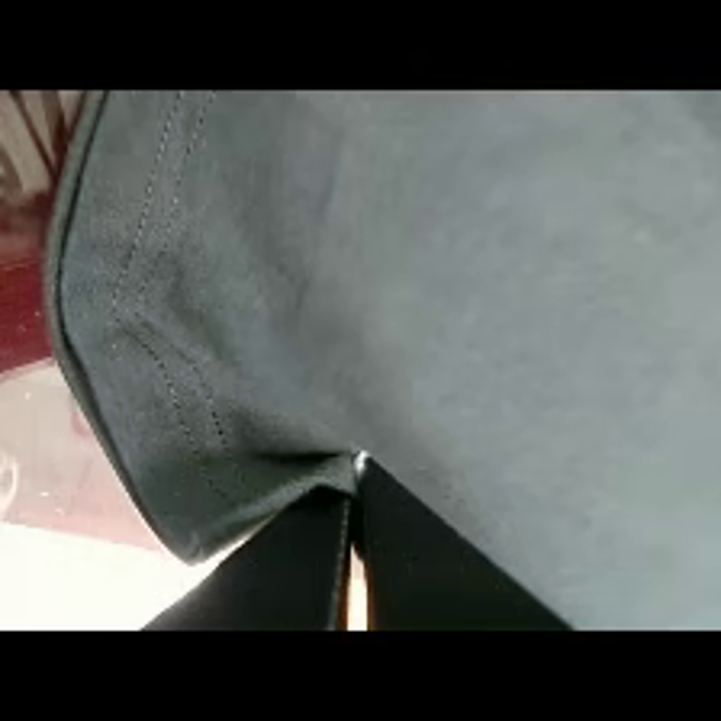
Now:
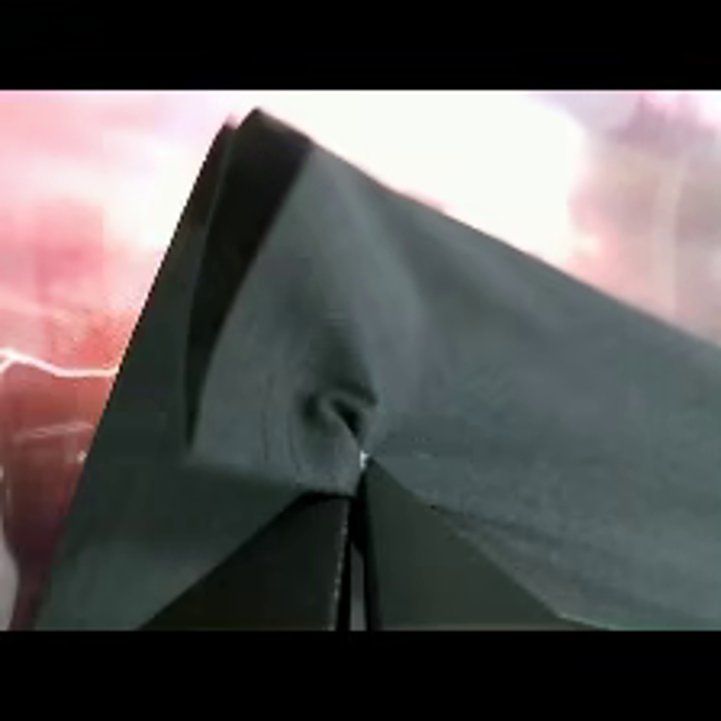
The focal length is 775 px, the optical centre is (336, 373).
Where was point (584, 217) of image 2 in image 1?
out of view
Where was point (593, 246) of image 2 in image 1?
out of view
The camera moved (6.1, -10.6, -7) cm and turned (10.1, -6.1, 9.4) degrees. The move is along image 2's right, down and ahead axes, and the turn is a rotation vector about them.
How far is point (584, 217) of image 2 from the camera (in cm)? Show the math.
Match in image 1: out of view, so can't triangulate
Depth: about 27.4 cm
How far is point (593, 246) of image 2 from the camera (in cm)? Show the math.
Match in image 1: out of view, so can't triangulate
Depth: about 27.7 cm
